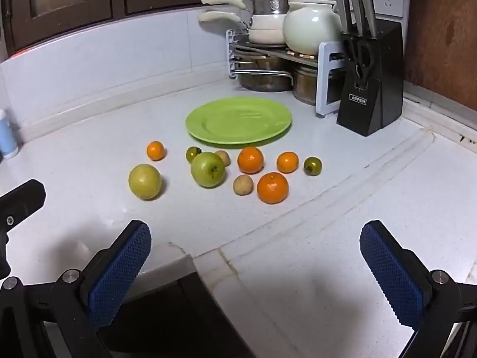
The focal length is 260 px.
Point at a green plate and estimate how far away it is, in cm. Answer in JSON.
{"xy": [237, 119], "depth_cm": 54.6}
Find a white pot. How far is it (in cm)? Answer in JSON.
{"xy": [310, 24], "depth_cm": 48.4}
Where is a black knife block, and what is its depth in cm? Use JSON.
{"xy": [372, 97], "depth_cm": 44.5}
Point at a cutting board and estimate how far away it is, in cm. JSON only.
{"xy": [450, 41], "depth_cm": 37.7}
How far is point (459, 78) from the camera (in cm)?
38.9
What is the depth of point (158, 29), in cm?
64.4
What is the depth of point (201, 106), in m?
0.582
